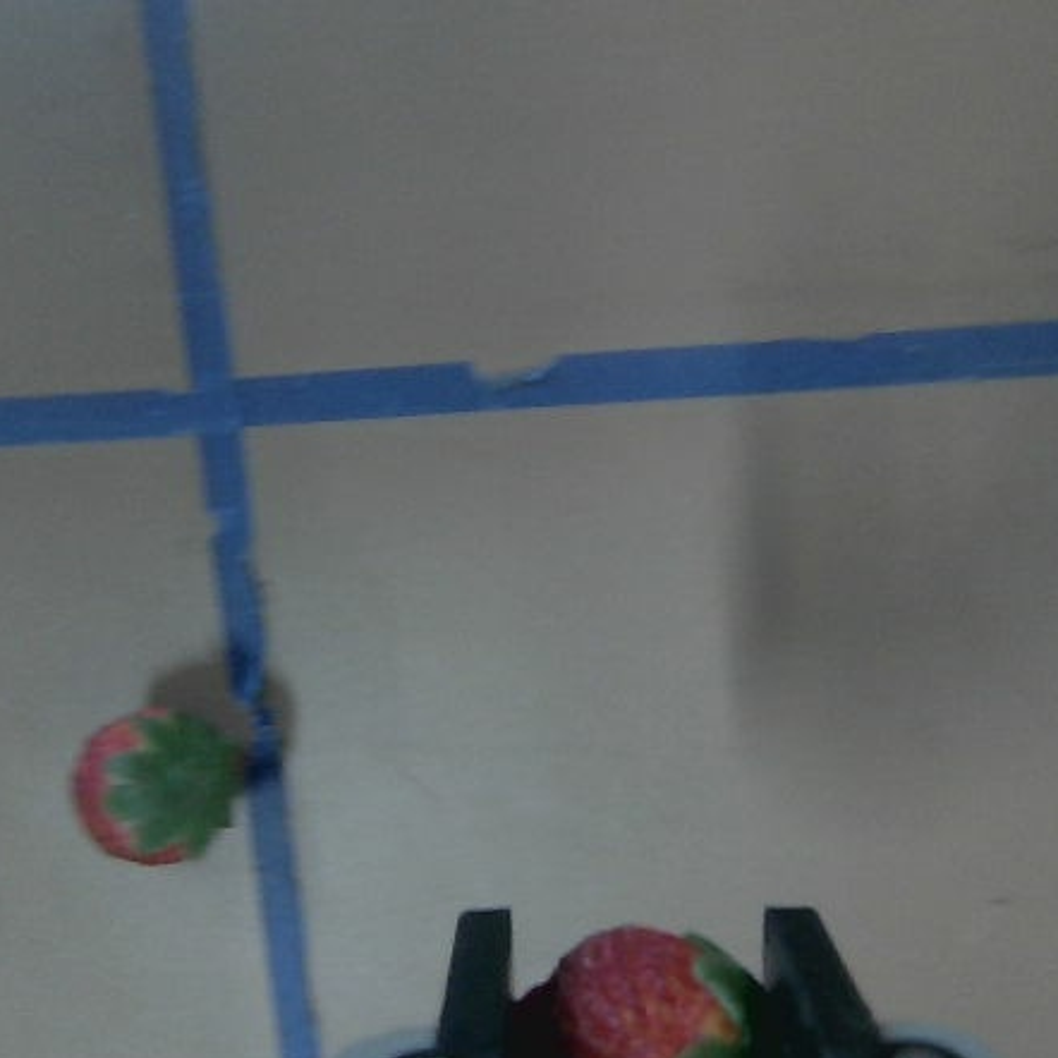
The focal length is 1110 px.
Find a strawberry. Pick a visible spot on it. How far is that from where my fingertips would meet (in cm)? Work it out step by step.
Where the fingertips would meet: at (638, 978), depth ≈ 16.0 cm
Strawberry: at (159, 776), depth ≈ 21.1 cm
Forward = object depth - fingertip depth = 21.1 - 16.0 = 5.1 cm
Right of the fingertips ≈ -8.7 cm
Down from the fingertips ≈ -2.0 cm
Total distance = √(forward² + right² + down²) = √(5.1² + (-8.7)² + (-2.0)²) = 10.3 cm
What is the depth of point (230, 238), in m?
0.22
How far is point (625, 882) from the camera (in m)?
0.23
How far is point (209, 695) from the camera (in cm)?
23.7
